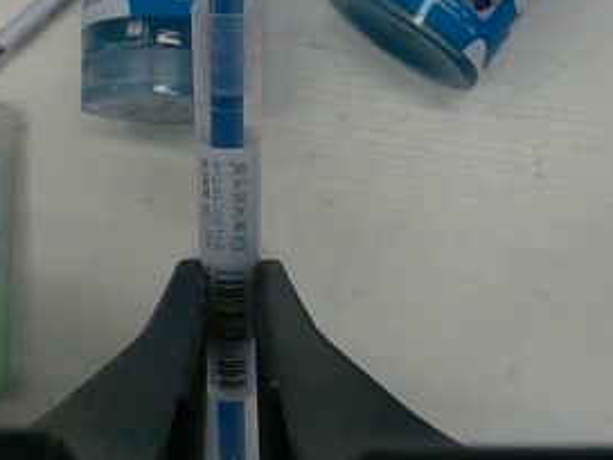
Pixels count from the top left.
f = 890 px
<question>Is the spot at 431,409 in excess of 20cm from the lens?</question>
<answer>Yep.</answer>
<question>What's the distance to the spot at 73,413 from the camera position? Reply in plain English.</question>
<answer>The spot at 73,413 appears at a camera distance of 8.5cm.</answer>
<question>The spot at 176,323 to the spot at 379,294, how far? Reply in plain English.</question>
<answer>From the spot at 176,323 to the spot at 379,294 it is 24.7cm.</answer>
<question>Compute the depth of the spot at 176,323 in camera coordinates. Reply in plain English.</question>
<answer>From the lens, the spot at 176,323 is about 11.2cm away.</answer>
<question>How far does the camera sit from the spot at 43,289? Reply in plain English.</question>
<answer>The camera is separated from the spot at 43,289 by 36.1cm.</answer>
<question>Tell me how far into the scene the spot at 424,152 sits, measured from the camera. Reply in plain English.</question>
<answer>The spot at 424,152 has a depth from the camera of 35.4cm.</answer>
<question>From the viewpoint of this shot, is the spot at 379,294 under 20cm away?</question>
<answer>Nope.</answer>
